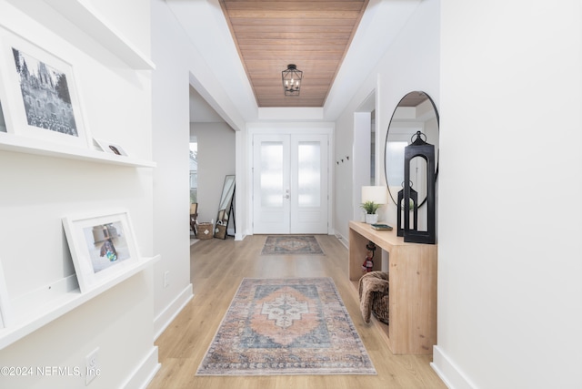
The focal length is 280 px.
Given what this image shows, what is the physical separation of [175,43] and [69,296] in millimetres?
2205

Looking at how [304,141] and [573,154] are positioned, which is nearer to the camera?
[573,154]

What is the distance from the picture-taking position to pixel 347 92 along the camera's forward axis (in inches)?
166

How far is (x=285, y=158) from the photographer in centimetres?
612

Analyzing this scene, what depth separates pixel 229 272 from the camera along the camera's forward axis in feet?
11.4

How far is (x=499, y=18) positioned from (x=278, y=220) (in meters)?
5.32

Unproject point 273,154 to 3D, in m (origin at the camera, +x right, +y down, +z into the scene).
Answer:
(-0.40, -0.89, 6.13)

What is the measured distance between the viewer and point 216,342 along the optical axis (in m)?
1.91

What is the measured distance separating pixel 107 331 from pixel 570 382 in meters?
1.75

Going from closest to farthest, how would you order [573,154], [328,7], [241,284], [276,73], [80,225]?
[573,154] → [80,225] → [328,7] → [241,284] → [276,73]

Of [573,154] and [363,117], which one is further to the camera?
[363,117]

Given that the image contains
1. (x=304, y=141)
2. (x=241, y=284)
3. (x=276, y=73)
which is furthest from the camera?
(x=304, y=141)

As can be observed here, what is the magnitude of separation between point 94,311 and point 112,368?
0.33 meters

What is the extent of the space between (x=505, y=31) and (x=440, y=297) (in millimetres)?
1398

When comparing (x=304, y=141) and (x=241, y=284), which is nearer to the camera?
(x=241, y=284)

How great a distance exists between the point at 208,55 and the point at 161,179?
1.65 m

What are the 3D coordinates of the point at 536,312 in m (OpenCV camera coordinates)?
(0.89, 0.43, 1.00)

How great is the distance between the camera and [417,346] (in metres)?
1.80

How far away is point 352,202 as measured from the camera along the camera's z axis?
15.0ft

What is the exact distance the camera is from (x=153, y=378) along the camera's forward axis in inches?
62.0

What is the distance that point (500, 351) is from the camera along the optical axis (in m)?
1.18

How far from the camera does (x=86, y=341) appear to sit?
110cm

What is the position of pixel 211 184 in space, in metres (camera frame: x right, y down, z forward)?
(-1.86, -0.23, 6.42)
